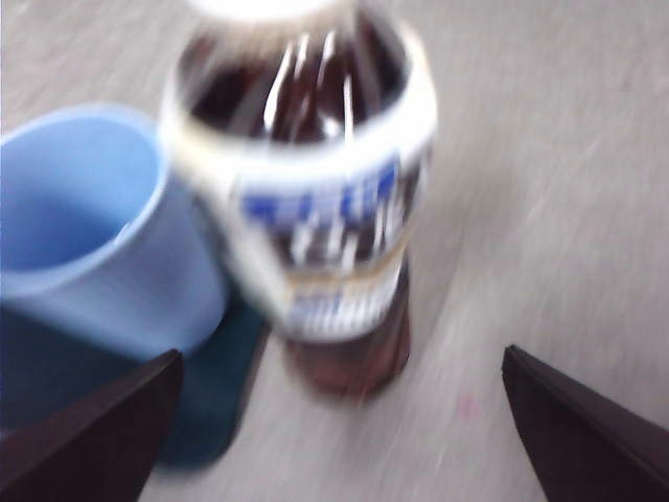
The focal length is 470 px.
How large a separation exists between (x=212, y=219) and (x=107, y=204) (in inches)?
5.70

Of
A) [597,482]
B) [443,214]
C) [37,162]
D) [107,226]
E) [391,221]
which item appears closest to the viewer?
[597,482]

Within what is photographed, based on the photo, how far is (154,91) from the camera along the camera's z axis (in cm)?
36.3

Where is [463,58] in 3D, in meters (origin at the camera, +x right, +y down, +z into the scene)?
(0.090, -0.143, 0.353)

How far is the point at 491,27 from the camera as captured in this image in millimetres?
369

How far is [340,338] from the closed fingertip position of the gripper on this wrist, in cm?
3.0

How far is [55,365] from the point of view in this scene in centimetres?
24.9

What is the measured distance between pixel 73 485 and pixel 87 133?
15.8 centimetres

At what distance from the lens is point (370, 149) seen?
87 mm

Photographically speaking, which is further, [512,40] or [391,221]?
[512,40]

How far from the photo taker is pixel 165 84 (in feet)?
1.203

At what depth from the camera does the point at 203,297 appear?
0.728 ft

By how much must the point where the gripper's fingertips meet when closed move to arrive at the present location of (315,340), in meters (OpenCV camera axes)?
(-0.010, 0.000, 0.033)

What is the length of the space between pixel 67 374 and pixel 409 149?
0.771ft

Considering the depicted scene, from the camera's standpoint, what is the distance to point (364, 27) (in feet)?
0.281

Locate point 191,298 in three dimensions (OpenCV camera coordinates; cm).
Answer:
(-6.8, 2.2, 21.3)

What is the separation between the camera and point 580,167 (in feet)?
0.956

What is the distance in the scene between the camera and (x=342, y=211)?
3.72 inches

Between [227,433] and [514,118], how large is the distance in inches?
10.25

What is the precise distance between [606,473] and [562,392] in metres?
0.017

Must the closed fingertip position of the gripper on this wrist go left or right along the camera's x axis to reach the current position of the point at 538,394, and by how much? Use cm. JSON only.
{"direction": "right", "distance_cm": 4.1}

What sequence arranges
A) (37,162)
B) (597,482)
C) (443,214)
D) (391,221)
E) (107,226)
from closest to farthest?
(597,482)
(391,221)
(37,162)
(107,226)
(443,214)

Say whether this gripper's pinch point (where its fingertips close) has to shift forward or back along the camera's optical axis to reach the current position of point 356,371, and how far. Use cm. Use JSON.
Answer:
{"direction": "forward", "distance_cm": 7.4}

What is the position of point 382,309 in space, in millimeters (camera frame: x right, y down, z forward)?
(12, 18, 144)

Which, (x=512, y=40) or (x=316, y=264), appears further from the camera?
(x=512, y=40)

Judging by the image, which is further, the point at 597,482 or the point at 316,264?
the point at 316,264

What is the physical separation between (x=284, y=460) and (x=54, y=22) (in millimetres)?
431
